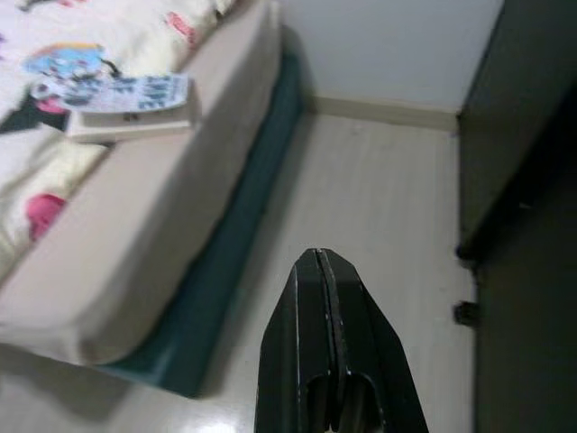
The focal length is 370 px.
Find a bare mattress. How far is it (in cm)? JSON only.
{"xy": [88, 292], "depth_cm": 49.2}
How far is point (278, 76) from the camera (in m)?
0.985
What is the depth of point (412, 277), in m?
0.873
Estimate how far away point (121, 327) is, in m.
0.535
